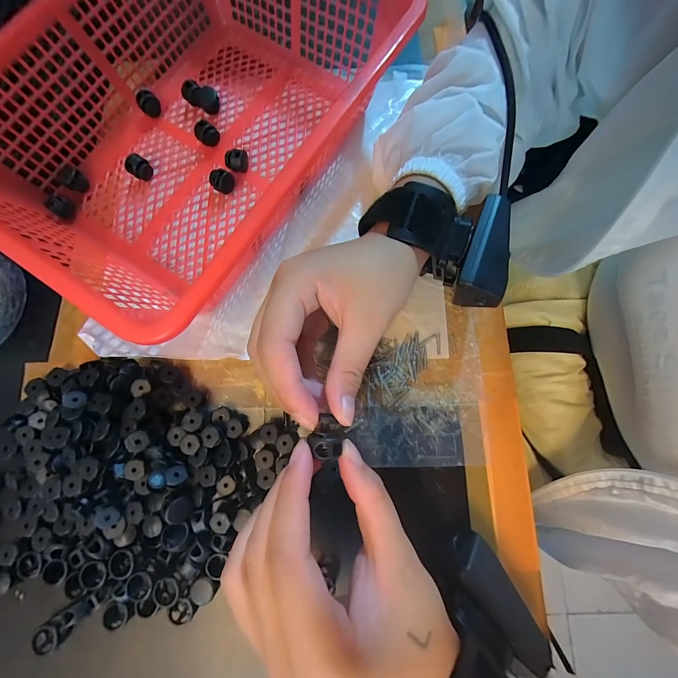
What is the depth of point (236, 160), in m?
0.237
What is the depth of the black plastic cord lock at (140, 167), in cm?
24.3
